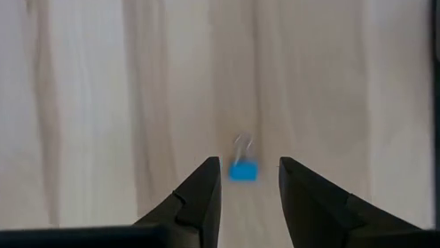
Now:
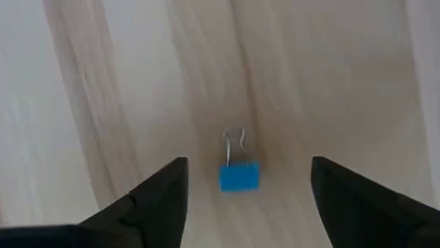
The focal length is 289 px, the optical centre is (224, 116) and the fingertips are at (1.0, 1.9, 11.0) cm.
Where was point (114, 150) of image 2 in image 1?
[156, 145]
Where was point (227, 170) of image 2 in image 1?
[236, 168]
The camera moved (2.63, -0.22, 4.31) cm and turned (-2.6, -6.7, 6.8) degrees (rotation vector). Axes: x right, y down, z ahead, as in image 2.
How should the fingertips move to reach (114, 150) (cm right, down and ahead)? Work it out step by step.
In image 1: (156, 145)
Lens distortion: small
Corrected for the turn = (156, 145) rotated by (2.6, 6.7, -6.8) degrees = (194, 137)
Shift in x = 194 - 114 = 80 px
Pixels from centre = 194 - 224 = -30 px
Depth = (focal length * move right - pixels from centre * move ahead) / shift = (289 * 2.63 - (-30) * 4.31) / 80 = (760.07 - (-129.3)) / 80 = 889.37 / 80 = 11.1 cm
Right of the camera = (x - centre x) * depth / focal length = (114 - 224) * 11.1 / 289 = -4.2 cm
Down from the camera = (y - centre y) * depth / focal length = (150 - 116) * 11.1 / 289 = 1.3 cm
Offset = (right, down, depth) - fingertips = (-4.2, 1.3, 11.1) - (1.0, 1.9, 11.0) = (-5.2, -0.6, 0.1) cm
Between the fingers? no
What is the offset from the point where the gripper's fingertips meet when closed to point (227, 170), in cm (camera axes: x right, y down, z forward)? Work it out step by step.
In image 1: (236, 168)
Lens distortion: small
Corrected for the turn = (236, 168) rotated by (2.6, 6.7, -6.8) degrees = (275, 151)
Shift in x = 275 - 227 = 48 px
Pixels from centre = 275 - 224 = 51 px
Depth = (focal length * move right - pixels from centre * move ahead) / shift = (289 * 2.63 - 51 * 4.31) / 48 = (760.07 - 219.81) / 48 = 540.26 / 48 = 11.3 cm
Right of the camera = (x - centre x) * depth / focal length = (227 - 224) * 11.3 / 289 = 0.1 cm
Down from the camera = (y - centre y) * depth / focal length = (170 - 116) * 11.3 / 289 = 2.1 cm
Offset = (right, down, depth) - fingertips = (0.1, 2.1, 11.3) - (1.0, 1.9, 11.0) = (-0.9, 0.2, 0.3) cm
Between the fingers? yes
